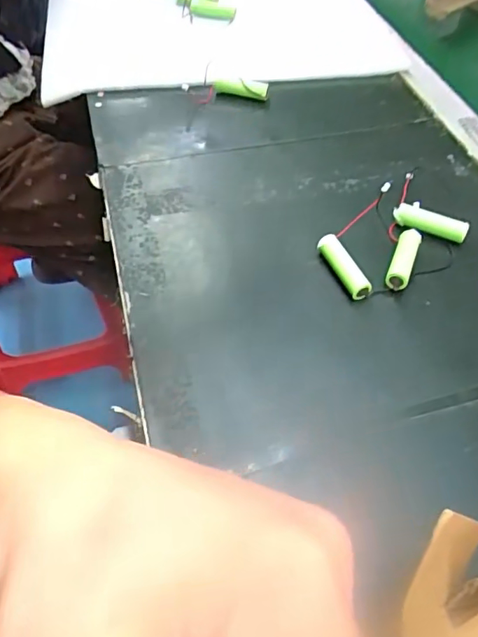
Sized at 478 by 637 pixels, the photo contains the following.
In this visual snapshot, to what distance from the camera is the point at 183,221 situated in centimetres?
38.1

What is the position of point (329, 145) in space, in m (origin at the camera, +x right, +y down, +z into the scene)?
(0.079, -0.152, 0.444)

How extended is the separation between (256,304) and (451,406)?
0.133m

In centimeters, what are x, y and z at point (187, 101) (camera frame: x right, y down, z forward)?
(-4.9, -20.6, 48.3)

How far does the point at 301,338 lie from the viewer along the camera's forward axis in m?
0.321

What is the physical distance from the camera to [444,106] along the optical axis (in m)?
0.490

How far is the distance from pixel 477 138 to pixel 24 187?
56.1 centimetres

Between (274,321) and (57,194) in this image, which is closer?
(274,321)

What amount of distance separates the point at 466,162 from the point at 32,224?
0.566m

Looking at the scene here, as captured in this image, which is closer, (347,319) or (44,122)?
(347,319)

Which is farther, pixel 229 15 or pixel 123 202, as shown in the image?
pixel 229 15

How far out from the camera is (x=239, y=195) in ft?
1.319

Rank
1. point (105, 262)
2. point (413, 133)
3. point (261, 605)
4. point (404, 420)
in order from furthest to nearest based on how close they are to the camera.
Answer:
point (105, 262) > point (413, 133) > point (404, 420) > point (261, 605)

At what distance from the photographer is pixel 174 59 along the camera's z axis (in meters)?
0.703

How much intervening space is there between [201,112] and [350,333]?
27.2 cm

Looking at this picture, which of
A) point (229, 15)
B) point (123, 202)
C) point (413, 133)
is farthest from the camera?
point (229, 15)

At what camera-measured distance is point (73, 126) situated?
779mm

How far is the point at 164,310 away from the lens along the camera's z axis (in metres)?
0.330

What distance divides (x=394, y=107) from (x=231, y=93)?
0.158 metres

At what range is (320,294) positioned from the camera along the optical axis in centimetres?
34.3

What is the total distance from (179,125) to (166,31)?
285 mm

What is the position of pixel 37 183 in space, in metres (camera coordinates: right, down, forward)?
(-0.275, -0.185, 0.699)

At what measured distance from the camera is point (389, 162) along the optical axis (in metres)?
0.431
